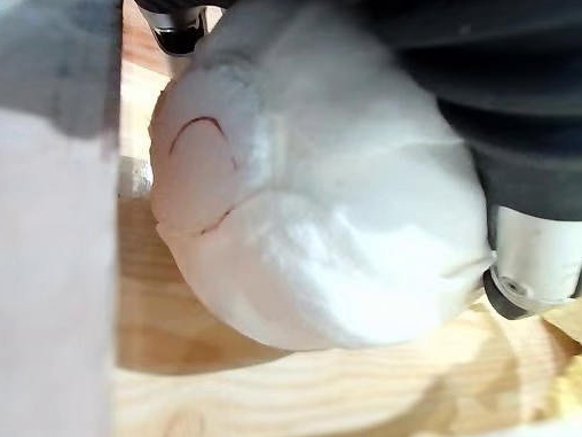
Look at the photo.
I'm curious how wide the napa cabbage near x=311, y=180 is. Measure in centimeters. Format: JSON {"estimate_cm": 8.3}
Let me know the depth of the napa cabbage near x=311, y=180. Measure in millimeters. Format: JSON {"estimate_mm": 68}
